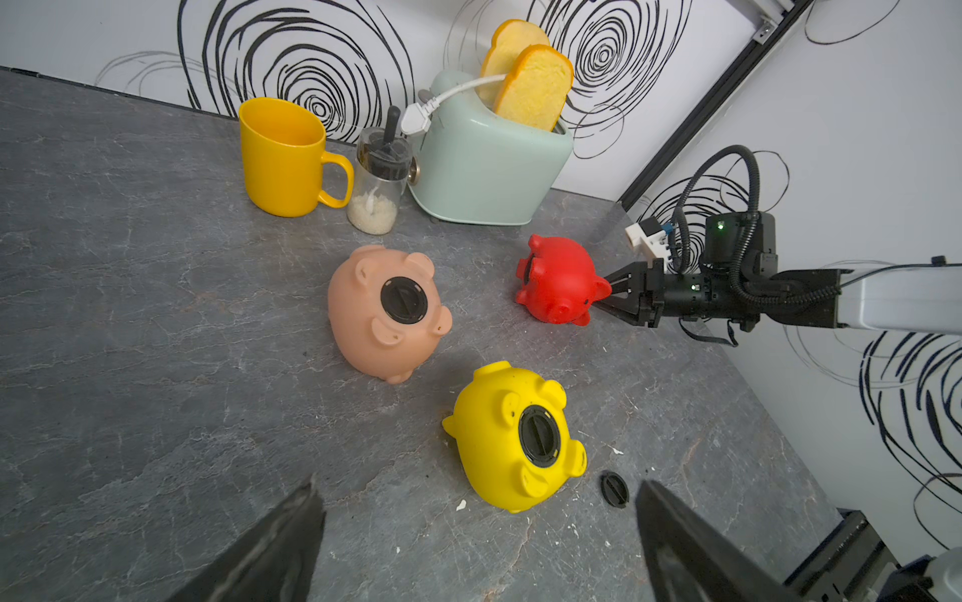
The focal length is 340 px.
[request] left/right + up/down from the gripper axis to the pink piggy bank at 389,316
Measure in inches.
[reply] To line the gripper up with the pink piggy bank at 389,316 in its own frame, it should move 3.0 in to the left and 2.0 in down.
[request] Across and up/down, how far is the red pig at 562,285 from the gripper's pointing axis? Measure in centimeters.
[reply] To line the gripper up with the red pig at 562,285 in its own frame, it should move 11.2 cm to the right and 9.1 cm down.
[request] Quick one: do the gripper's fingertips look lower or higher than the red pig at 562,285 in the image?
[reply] The gripper's fingertips are lower in the image.
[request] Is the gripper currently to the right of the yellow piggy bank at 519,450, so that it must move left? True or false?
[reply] false
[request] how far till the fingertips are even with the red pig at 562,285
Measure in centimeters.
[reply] Close to 34.2 cm.
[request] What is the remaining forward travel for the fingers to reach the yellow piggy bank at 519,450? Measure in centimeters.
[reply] 12.5 cm forward.
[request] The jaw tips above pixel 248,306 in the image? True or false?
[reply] False.
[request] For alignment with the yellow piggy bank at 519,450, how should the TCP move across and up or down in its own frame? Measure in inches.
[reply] The gripper should go 1.3 in to the right and 5.0 in down.
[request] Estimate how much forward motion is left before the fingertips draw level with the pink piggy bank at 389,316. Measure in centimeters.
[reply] That'd be 18.8 cm.
